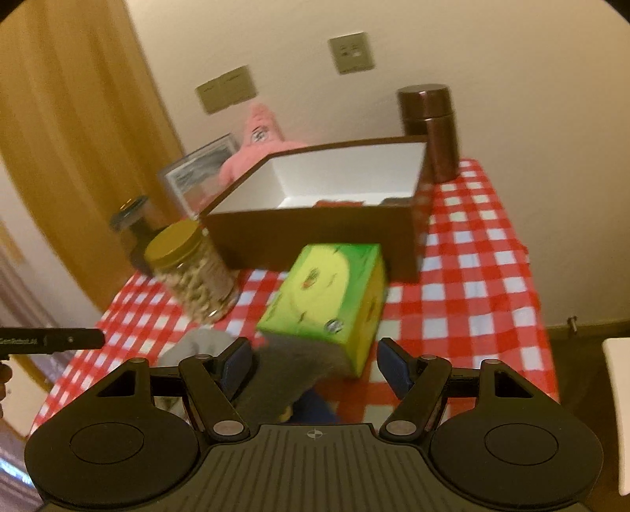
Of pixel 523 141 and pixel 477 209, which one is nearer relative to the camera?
pixel 477 209

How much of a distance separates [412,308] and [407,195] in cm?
28.1

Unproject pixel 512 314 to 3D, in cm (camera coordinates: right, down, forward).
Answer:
(23.0, 5.0, 28.5)

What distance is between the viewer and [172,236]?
389 mm

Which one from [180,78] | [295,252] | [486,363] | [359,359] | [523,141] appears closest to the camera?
[486,363]

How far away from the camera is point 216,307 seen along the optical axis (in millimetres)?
424

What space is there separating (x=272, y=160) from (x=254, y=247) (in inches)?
10.33

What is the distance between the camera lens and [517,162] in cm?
56.0

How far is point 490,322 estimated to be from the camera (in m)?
0.29

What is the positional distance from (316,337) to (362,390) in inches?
3.39

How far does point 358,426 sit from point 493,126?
720 mm

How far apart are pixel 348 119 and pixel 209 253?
46.7 cm

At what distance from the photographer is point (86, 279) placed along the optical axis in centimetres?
51.6

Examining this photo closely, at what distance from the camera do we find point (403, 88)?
0.50 m

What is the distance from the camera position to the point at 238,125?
2.317ft

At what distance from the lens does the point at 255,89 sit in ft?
2.06

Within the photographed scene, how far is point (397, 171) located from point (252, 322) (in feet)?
1.23

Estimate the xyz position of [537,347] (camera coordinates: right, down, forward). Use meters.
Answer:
(0.239, 0.082, 0.241)

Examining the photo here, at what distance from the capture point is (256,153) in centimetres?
62.5

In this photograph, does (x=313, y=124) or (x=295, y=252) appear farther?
(x=313, y=124)

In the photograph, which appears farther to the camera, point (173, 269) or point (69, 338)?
point (173, 269)

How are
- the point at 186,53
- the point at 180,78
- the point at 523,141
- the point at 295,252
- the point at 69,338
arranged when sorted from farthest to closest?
the point at 180,78 > the point at 186,53 > the point at 523,141 > the point at 295,252 > the point at 69,338

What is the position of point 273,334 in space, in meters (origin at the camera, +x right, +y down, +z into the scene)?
(-0.041, 0.063, 0.288)
